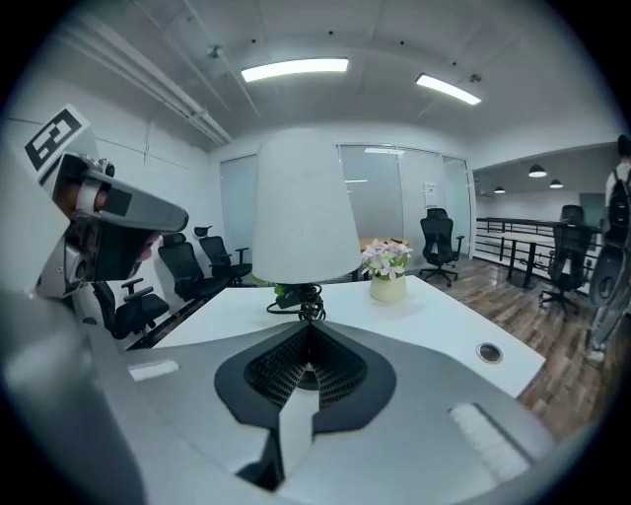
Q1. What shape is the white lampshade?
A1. It is a tapered cylinder, narrower at the top than at the bottom.

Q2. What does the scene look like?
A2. This is a fisheye view of an office-like room with a white table, a white lampshade and a pot of flowers. Black office chairs stand around the room, and the floor on the right is wood-patterned. Glass panels line the back wall, and bright strip lights hang overhead.

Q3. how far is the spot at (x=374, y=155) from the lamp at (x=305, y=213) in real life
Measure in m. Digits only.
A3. 2.62

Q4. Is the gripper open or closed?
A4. The gripper's state isn't clear from this view.

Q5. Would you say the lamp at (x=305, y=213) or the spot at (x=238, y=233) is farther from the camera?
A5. spot at (x=238, y=233)

